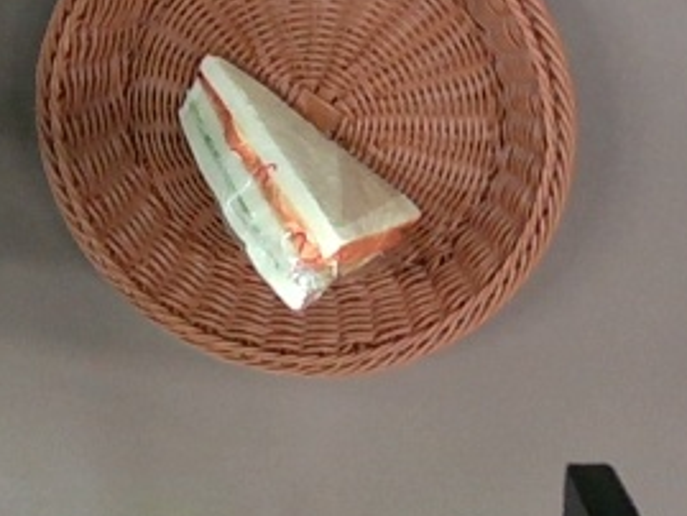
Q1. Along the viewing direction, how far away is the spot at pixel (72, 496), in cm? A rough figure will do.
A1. around 73 centimeters

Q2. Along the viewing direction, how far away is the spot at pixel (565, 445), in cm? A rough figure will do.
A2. around 66 centimeters

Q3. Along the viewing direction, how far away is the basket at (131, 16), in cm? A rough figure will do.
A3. around 55 centimeters

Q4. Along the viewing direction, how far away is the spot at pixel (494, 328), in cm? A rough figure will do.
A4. around 63 centimeters

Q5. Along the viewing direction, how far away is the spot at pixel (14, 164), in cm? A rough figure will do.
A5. around 62 centimeters

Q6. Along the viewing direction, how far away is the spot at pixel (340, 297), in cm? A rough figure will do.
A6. around 61 centimeters

